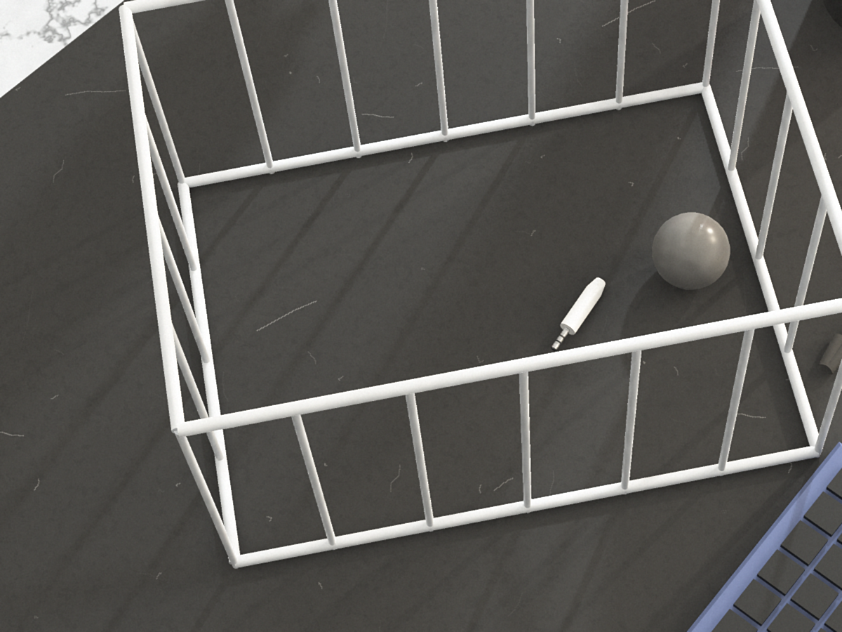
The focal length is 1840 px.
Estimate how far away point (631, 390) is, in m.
0.807
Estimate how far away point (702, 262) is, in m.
0.931
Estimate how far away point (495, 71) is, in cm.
103.4
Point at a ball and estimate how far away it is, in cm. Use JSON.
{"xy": [690, 251], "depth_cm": 93.0}
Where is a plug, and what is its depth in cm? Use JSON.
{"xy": [579, 310], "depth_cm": 95.0}
